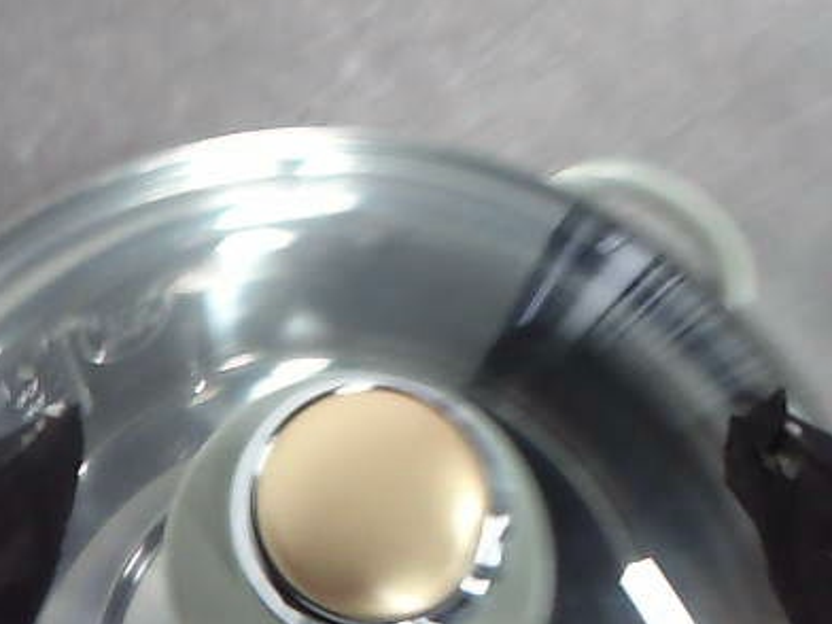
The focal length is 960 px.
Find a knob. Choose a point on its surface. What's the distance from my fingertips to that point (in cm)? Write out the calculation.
Where the fingertips would meet: pixel (409, 433), depth ≈ 13.3 cm
Knob: pixel (368, 510), depth ≈ 16.0 cm
Ahead = object depth − fingertip depth = 16.0 − 13.3 = 2.7 cm
Right of the fingertips ≈ -0.7 cm
Down from the fingertips ≈ 1.8 cm
Distance = √(ahead² + right² + down²) = √(2.7² + (-0.7)² + 1.8²) = 3.3 cm
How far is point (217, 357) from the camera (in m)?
0.282
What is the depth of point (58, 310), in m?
0.241
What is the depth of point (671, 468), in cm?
26.6
